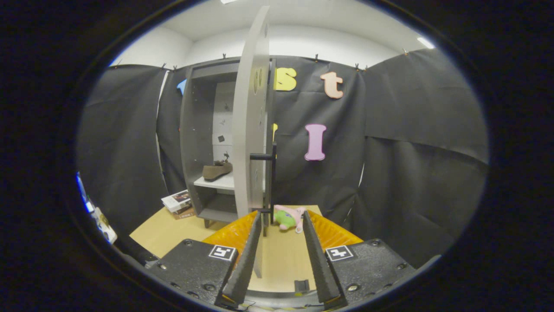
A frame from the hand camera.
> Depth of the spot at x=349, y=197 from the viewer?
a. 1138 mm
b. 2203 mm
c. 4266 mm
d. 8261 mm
a
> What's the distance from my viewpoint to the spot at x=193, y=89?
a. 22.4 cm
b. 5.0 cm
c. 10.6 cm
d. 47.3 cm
d
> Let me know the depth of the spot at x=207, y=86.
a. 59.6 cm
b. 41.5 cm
a
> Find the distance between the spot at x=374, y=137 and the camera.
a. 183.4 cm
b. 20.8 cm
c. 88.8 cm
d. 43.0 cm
c
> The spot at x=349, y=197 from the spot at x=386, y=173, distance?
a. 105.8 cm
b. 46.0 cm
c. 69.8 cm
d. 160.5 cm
b
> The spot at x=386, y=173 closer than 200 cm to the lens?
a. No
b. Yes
b
